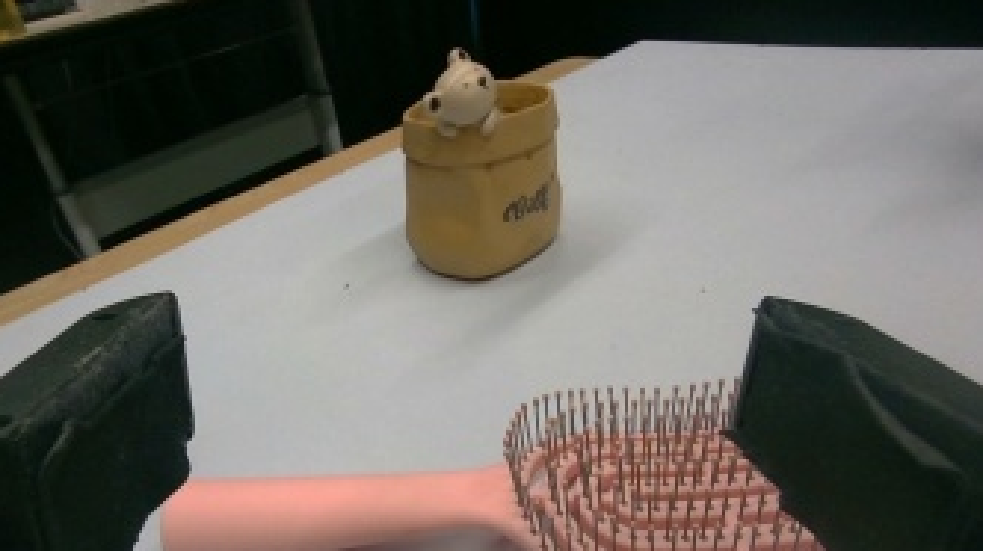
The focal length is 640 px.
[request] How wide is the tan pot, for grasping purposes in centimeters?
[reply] 7.4
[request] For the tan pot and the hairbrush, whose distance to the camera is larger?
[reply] tan pot
